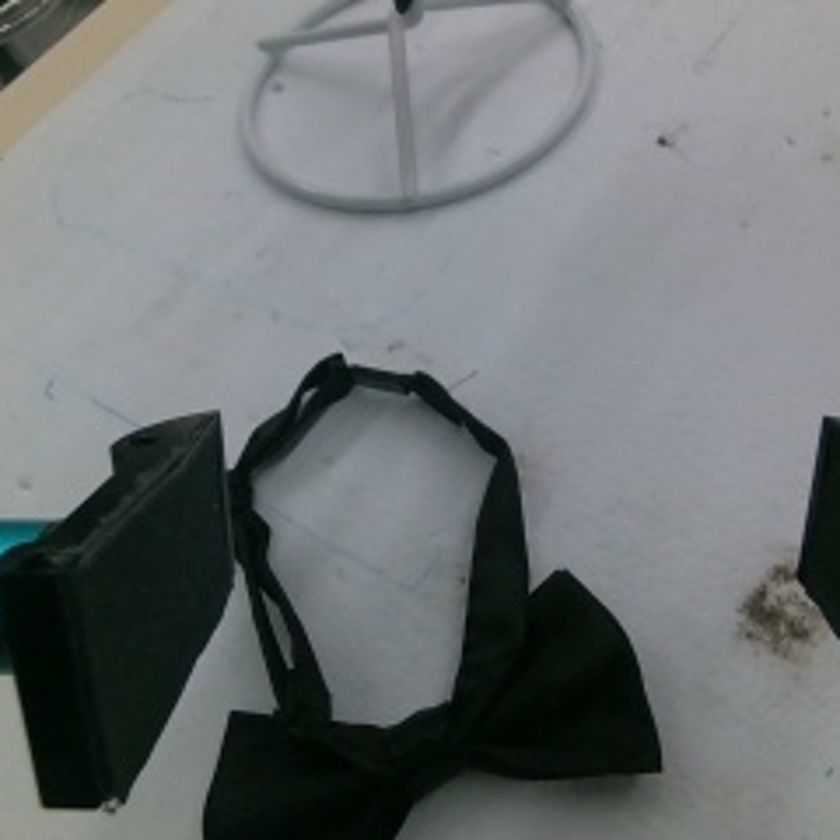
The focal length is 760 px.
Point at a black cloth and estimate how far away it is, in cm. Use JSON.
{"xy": [547, 712], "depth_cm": 15.8}
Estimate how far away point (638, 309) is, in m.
0.217
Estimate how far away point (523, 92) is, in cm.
27.1
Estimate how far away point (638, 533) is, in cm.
18.5
